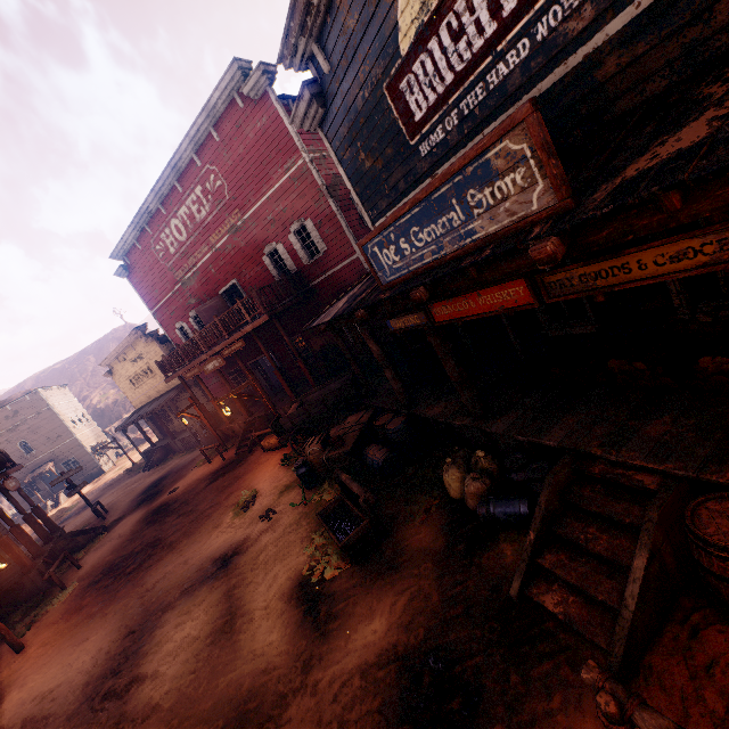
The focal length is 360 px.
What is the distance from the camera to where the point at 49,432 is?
1502 inches

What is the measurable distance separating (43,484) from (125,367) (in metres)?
21.1

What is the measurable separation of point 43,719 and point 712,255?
1253 centimetres

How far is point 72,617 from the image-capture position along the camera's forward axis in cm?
1073

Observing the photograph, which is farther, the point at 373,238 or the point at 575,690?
the point at 373,238

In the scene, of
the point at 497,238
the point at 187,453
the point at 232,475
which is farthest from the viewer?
the point at 187,453

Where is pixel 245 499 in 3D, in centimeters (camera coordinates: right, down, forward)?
(-383, 434, 1172)

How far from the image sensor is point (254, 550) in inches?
342

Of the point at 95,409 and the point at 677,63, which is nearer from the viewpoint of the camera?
the point at 677,63

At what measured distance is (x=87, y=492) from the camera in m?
33.8

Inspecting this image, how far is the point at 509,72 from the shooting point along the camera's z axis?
4.66 m

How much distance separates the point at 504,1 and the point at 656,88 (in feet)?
6.80

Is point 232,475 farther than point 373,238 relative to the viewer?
Yes

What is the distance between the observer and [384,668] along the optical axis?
4508mm

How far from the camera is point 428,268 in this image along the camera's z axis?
4.88 metres

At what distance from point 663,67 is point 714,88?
119 cm

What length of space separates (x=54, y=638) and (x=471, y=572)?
12274mm

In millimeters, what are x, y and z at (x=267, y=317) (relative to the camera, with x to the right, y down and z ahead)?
(-3711, -1801, 13891)

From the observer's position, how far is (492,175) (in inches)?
134

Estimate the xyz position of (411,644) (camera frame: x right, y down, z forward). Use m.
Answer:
(0.60, 3.53, 4.60)

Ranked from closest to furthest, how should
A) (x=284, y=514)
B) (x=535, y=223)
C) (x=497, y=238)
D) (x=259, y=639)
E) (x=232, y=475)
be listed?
(x=535, y=223) → (x=497, y=238) → (x=259, y=639) → (x=284, y=514) → (x=232, y=475)

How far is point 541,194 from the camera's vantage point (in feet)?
10.3

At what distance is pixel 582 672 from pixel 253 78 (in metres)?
17.0
